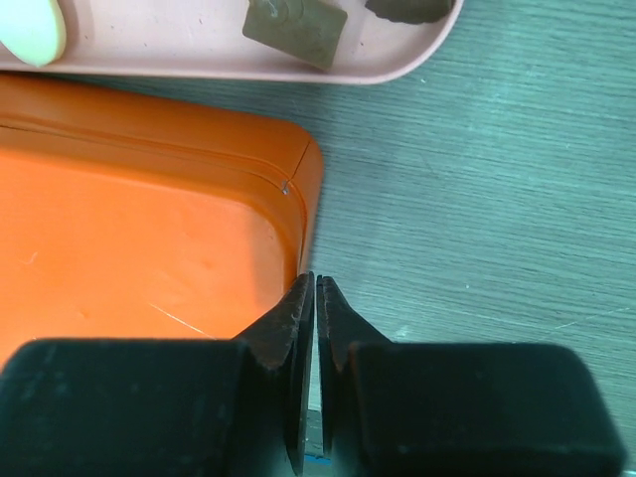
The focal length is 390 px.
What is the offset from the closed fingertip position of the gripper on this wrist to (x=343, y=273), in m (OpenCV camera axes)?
(0.016, 0.002, 0.067)

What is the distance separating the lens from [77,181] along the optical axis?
12.1 centimetres

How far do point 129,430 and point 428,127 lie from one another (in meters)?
0.167

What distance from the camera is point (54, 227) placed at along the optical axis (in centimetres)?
13.4

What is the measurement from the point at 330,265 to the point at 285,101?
0.292 ft

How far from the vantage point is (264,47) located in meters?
0.158

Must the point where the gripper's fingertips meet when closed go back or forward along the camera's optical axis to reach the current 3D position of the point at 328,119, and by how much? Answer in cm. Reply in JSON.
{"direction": "forward", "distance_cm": 2.5}

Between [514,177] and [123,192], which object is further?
[514,177]

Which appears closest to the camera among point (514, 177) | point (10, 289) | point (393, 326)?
point (10, 289)

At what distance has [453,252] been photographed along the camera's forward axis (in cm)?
20.2

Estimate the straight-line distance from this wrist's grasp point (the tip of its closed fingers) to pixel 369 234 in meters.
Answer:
0.063

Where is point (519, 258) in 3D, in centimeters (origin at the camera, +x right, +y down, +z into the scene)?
(10.3, 1.1, 19.9)

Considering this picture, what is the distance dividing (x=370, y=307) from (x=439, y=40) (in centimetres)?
14.3

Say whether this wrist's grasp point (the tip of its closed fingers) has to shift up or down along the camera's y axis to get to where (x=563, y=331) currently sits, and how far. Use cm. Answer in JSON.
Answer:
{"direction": "down", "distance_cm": 3.5}

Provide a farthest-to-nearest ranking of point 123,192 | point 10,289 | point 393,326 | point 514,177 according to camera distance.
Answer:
point 393,326, point 514,177, point 10,289, point 123,192

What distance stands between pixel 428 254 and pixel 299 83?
107 mm

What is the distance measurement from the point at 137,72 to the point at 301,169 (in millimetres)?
83

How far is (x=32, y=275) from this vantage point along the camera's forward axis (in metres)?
0.149

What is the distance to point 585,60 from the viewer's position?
15.0cm

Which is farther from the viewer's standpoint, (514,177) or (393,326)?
(393,326)

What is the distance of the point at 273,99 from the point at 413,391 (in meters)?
0.161

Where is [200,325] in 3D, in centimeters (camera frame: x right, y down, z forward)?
(-4.8, 3.5, 15.5)

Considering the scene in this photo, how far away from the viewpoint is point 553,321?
217mm

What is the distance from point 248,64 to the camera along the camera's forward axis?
0.530 feet

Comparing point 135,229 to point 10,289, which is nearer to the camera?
point 135,229

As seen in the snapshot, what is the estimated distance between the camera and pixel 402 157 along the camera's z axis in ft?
0.588

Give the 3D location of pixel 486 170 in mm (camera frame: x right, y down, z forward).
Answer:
(76, -31, 177)
